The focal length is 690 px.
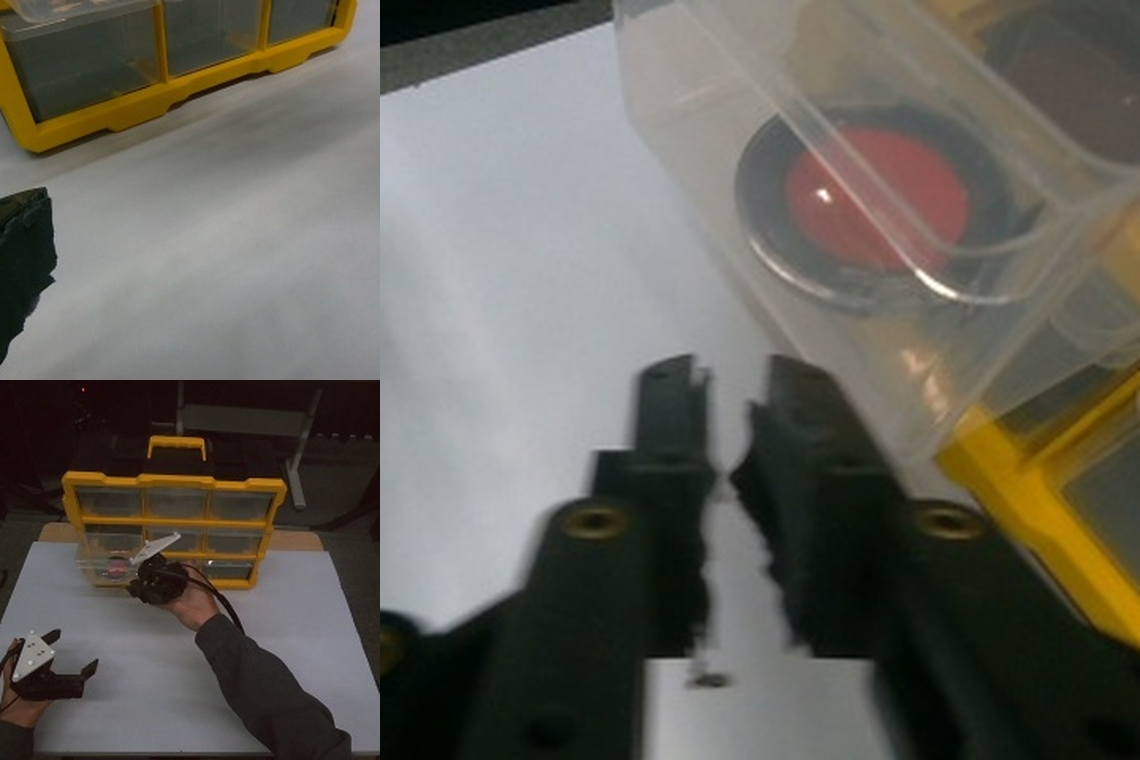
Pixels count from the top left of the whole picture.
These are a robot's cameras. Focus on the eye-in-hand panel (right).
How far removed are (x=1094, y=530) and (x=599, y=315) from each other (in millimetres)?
192

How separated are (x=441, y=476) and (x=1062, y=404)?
0.21 m

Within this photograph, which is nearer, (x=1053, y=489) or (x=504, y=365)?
(x=1053, y=489)

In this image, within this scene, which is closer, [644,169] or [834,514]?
[834,514]

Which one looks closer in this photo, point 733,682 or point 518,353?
point 733,682

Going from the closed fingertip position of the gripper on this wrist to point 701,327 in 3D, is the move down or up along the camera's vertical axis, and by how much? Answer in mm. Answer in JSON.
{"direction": "up", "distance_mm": 28}

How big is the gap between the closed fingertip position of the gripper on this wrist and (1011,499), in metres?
0.16

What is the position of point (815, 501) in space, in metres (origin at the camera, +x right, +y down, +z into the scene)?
(0.006, 0.014, 0.080)

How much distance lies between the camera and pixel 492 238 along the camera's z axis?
0.969ft

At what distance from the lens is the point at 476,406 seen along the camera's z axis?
0.840 feet

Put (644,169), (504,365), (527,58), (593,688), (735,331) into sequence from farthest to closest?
(527,58), (644,169), (735,331), (504,365), (593,688)

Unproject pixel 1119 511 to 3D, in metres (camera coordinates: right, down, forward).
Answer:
(0.103, 0.038, 0.216)

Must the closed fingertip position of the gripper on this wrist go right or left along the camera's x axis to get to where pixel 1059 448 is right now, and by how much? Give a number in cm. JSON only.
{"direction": "right", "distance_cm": 9.7}

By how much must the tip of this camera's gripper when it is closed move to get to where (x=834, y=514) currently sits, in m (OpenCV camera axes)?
(0.016, 0.009, -0.032)

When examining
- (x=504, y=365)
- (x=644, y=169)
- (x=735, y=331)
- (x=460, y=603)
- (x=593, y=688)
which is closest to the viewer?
(x=593, y=688)

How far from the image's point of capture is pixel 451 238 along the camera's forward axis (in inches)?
11.53

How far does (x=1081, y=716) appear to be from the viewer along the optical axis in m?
0.05

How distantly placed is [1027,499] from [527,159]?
259 mm

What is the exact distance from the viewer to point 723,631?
22.9cm

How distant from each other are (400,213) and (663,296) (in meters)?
0.13

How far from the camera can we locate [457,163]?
314 millimetres

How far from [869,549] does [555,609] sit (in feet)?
0.13

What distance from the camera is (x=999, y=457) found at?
0.24 meters

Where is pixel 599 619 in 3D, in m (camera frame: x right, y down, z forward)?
(-0.013, 0.020, 0.056)

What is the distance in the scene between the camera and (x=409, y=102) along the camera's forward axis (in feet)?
1.08

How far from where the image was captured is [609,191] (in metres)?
0.32

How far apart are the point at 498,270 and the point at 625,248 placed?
0.185ft
